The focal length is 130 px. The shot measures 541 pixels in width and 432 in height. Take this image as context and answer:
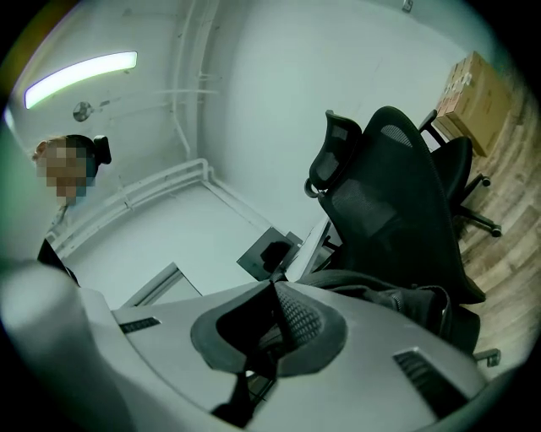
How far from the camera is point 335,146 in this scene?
1.356ft

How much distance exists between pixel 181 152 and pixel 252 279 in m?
2.651

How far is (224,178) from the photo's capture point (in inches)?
88.44

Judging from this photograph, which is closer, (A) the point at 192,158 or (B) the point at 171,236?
(B) the point at 171,236

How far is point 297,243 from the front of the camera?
5.512 feet

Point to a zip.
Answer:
(396,301)

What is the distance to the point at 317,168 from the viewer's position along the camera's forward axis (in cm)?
55.4

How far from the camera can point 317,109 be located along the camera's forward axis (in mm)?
1054

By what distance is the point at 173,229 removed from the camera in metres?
1.471

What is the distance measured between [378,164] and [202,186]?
2.484 m

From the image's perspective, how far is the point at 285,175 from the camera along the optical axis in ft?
5.318

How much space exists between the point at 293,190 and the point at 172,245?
1712 millimetres

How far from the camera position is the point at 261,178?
182.9 centimetres

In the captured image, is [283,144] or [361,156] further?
[283,144]

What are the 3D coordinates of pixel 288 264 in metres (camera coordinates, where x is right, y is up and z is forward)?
(0.197, -0.536, 1.393)

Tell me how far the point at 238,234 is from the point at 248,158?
3.703 ft

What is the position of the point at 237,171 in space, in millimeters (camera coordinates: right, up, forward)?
(-570, 766, 2019)
